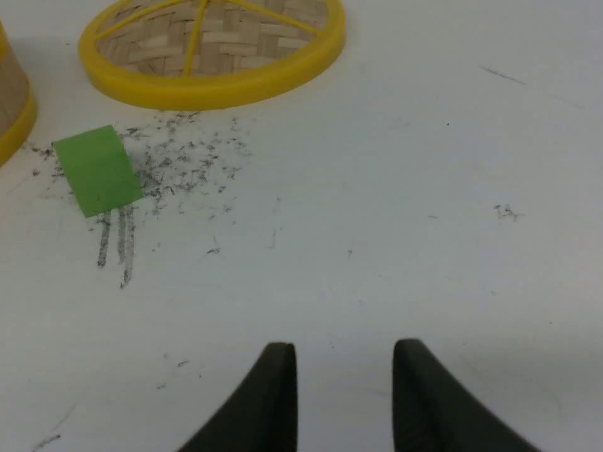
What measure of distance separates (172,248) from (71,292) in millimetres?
55

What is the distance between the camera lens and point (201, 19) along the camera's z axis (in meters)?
0.45

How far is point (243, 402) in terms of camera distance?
9.0 cm

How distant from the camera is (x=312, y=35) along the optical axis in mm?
448

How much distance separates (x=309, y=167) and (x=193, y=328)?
13.3 centimetres

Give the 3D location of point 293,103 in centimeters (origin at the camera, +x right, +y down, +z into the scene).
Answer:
(-0.6, -8.8, 41.3)

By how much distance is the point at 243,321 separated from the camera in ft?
0.89

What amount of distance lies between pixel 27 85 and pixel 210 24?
141mm

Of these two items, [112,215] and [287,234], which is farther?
[112,215]

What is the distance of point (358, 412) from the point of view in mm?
230

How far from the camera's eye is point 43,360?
0.27 meters

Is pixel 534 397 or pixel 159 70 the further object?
pixel 159 70

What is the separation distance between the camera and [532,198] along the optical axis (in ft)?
1.04

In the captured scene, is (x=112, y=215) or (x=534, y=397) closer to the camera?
(x=534, y=397)

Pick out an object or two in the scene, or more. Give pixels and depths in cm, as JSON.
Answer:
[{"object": "lid", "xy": [213, 50], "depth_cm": 42.9}]

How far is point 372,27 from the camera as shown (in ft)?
1.62

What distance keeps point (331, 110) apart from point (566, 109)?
0.16 meters

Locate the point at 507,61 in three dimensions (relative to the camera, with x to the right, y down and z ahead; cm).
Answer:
(15.6, -12.4, 43.1)
